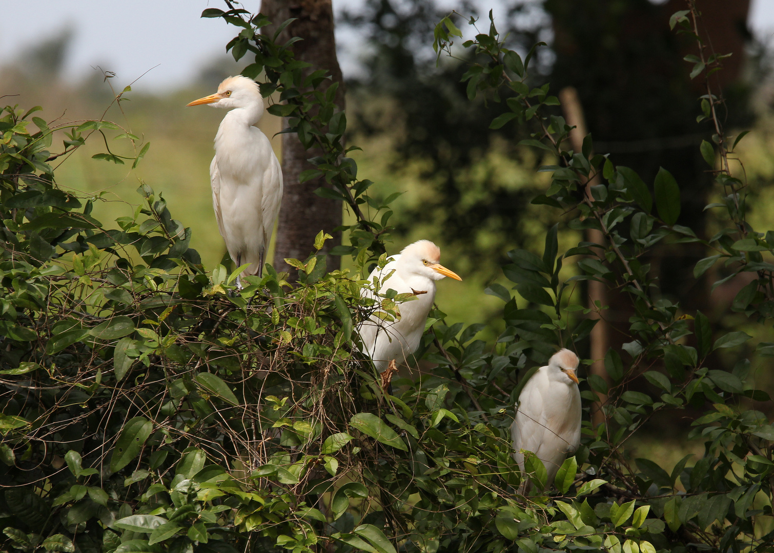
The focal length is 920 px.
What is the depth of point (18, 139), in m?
1.831
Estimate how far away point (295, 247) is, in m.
2.691
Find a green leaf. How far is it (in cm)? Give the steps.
Pixel: (666, 196)
Opposite edges: (663, 167), (671, 224)
Size in pixels = √((671 − 663)² + (224 − 167)²) = 58 px
True size ≈ 13.1 cm
Distance from the camera = focal length × true size ÷ size in pixels = 920 × 13.1 ÷ 58 = 207.8 cm
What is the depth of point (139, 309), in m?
1.697
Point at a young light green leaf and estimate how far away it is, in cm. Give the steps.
Pixel: (377, 430)
Opposite edges: (353, 415), (408, 448)
Size in pixels = √((408 − 353)² + (448 − 415)²) = 64 px
True size ≈ 11.5 cm
Distance from the camera = focal length × true size ÷ size in pixels = 920 × 11.5 ÷ 64 = 165.3 cm
